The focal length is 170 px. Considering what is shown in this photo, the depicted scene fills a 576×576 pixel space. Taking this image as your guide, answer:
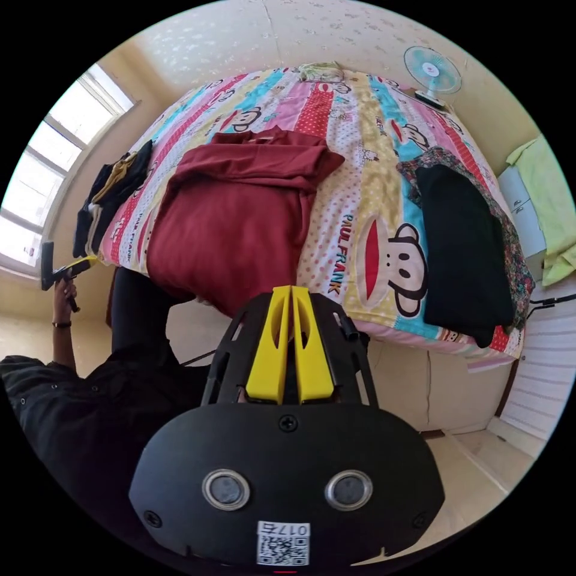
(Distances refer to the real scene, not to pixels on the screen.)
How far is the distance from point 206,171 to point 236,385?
51.2cm

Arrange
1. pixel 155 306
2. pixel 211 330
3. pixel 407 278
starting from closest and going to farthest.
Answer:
pixel 407 278
pixel 155 306
pixel 211 330

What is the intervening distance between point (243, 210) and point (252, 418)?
0.39m

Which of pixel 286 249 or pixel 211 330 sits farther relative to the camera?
pixel 211 330

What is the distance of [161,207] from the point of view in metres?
0.38

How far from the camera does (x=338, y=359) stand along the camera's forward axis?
0.07 metres

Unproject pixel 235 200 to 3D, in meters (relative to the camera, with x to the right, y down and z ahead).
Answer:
(-0.129, -0.225, 0.357)

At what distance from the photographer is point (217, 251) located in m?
0.34

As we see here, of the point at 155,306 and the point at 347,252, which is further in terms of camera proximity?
the point at 155,306

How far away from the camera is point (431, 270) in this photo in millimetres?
272

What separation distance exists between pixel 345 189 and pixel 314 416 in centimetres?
42.7

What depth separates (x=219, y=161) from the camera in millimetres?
343

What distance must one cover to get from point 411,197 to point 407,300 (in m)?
0.27

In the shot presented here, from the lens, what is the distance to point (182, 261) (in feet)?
1.17

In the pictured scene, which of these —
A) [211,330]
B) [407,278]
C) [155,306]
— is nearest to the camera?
[407,278]

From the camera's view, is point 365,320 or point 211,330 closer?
point 365,320

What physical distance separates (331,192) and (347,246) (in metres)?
0.14

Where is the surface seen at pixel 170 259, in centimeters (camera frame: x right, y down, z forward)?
(-30.3, -9.0, 36.3)

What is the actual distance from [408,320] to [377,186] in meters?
0.32

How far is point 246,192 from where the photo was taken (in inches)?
14.05

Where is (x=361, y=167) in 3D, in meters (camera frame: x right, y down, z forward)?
(0.188, -0.330, 0.338)

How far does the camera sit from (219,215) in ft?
1.16

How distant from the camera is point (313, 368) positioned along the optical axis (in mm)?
68
